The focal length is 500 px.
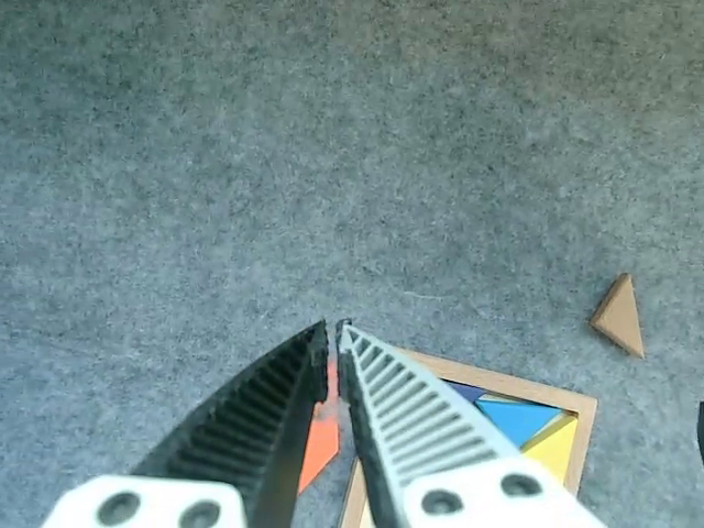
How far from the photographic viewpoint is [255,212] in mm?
268

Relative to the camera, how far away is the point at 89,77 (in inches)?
10.42

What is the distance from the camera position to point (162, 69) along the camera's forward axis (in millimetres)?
268

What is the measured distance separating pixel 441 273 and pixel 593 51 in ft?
0.516

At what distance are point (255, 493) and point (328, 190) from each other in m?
0.209

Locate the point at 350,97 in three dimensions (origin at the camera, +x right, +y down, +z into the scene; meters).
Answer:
(-0.001, -0.092, 0.276)

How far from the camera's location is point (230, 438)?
90 millimetres

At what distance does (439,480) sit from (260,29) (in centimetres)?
26.2

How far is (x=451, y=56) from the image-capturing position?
0.924 feet

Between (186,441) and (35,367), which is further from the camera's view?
(35,367)

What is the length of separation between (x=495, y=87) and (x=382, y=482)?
0.833 feet

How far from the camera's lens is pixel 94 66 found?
10.43 inches

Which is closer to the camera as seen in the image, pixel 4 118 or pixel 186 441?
pixel 186 441

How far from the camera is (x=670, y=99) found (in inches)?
11.47

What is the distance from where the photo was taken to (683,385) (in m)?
0.285

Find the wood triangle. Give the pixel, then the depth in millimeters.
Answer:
[619,317], 275 millimeters

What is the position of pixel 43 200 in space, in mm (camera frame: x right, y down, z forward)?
(-160, -33, 259)

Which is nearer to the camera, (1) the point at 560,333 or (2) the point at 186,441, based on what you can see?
(2) the point at 186,441
